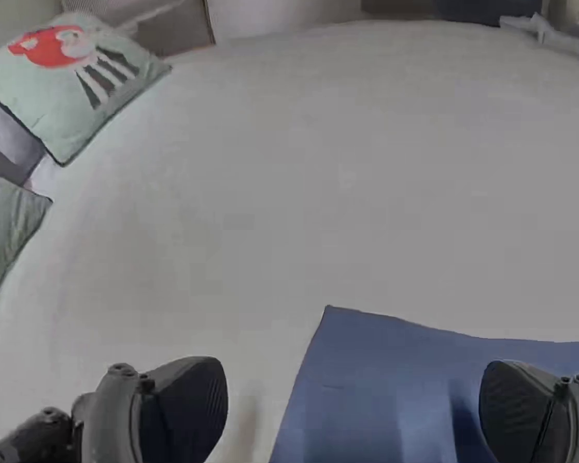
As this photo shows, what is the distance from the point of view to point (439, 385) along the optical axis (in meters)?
0.12

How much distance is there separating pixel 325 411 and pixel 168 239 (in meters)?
0.19

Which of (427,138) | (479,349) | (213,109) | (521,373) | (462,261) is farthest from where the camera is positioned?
(213,109)

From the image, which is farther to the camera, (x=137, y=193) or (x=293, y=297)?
(x=137, y=193)

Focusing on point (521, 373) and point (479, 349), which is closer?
point (521, 373)

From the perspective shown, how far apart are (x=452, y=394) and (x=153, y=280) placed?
8.78 inches

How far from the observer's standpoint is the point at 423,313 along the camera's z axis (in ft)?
0.52

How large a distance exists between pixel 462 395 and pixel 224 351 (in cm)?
13.7

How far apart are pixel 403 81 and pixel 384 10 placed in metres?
1.19

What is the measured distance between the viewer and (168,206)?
0.29m

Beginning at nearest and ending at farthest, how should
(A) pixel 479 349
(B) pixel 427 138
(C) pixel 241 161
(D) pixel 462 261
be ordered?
(A) pixel 479 349
(D) pixel 462 261
(B) pixel 427 138
(C) pixel 241 161

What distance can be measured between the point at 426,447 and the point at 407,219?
0.513ft

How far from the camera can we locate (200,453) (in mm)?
83

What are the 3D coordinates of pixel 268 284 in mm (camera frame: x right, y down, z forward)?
(-15, 36, 199)

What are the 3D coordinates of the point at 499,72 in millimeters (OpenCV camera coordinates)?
(346, -283, 368)

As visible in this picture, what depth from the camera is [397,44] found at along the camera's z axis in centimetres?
51.6

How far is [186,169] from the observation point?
0.33 meters

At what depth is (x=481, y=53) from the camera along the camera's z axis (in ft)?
1.45

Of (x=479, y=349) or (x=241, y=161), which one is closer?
(x=479, y=349)

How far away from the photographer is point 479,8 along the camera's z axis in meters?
1.56

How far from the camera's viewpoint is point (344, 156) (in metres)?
0.28

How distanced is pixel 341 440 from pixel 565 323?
0.15m

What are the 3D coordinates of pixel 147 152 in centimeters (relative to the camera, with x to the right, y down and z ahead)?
(-20.4, -10.8, 38.6)
